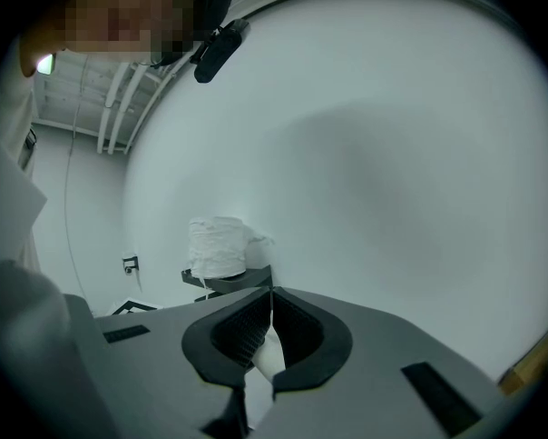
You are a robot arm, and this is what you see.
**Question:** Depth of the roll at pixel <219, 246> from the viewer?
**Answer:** 20.7 cm

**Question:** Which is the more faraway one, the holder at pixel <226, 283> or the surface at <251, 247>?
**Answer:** the surface at <251, 247>

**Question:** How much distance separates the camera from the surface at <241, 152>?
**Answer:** 28.7 cm

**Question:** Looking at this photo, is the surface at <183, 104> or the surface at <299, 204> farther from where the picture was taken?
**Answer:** the surface at <183, 104>

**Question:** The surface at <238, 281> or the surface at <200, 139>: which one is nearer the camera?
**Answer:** the surface at <238, 281>

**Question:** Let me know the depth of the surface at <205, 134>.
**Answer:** 36.1 cm

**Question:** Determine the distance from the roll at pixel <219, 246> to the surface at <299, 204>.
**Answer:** 14.8 cm

